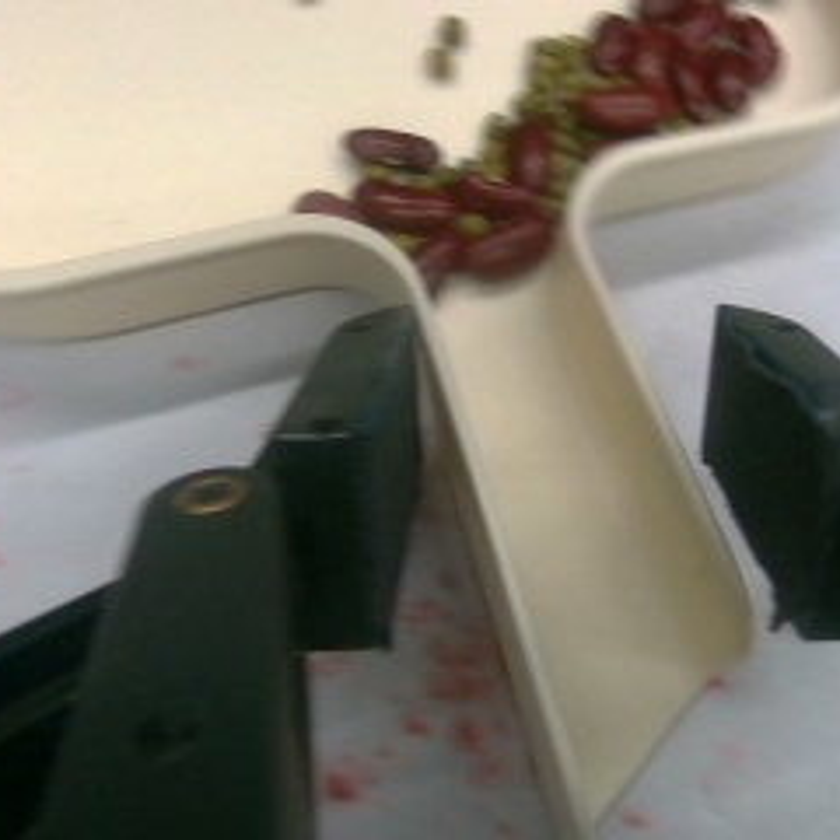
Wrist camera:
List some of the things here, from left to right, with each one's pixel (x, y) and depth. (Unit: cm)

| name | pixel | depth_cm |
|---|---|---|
| red kidney bean | [327, 204] | 12.5 |
| red kidney bean | [386, 204] | 12.3 |
| red kidney bean | [414, 152] | 12.9 |
| red kidney bean | [439, 257] | 12.1 |
| red kidney bean | [481, 194] | 12.4 |
| red kidney bean | [516, 246] | 12.2 |
| red kidney bean | [526, 148] | 12.9 |
| red kidney bean | [614, 40] | 13.9 |
| red kidney bean | [621, 110] | 13.2 |
| red kidney bean | [656, 47] | 13.8 |
| red kidney bean | [691, 85] | 13.6 |
| red kidney bean | [729, 71] | 13.7 |
| red kidney bean | [754, 40] | 14.1 |

